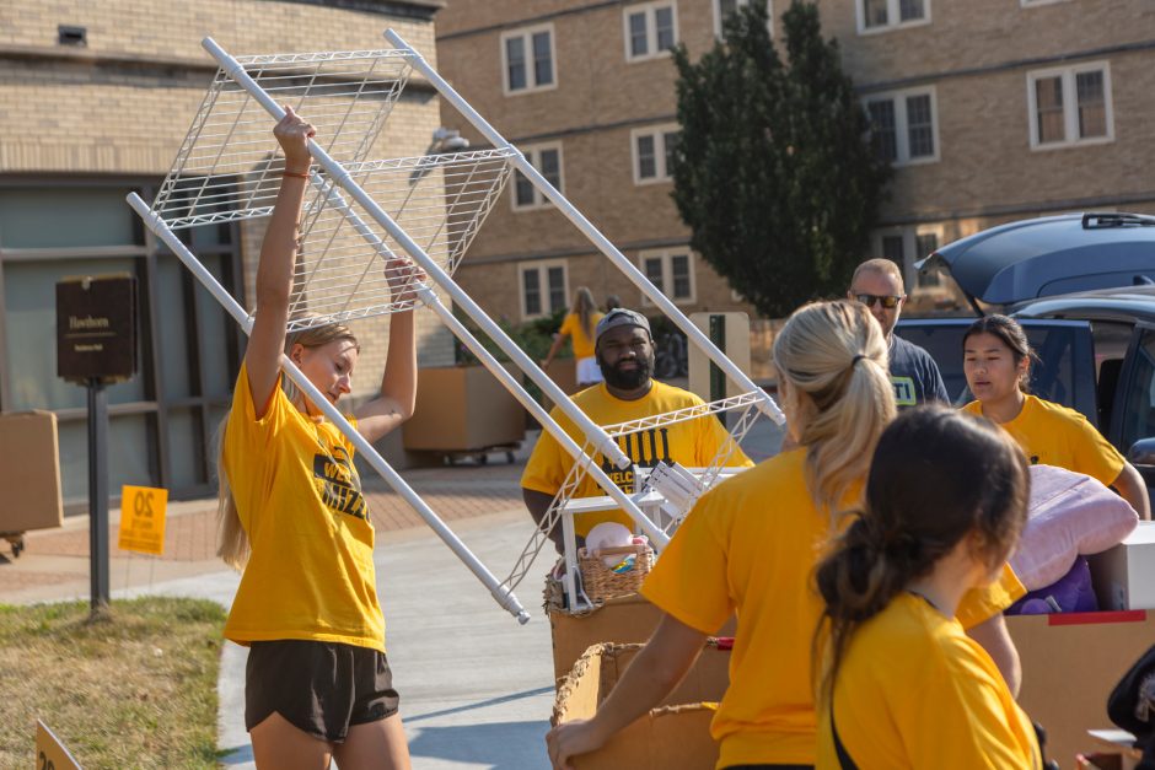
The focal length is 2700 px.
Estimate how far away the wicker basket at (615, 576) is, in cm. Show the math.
Edges: (578, 565), (652, 565)
Physical size ≈ 20.0 cm
Size in the image = 652 − 578 = 74 px
Depth = focal length × physical size / size in the image = 2700 × 20.0 / 74 = 729.7 cm
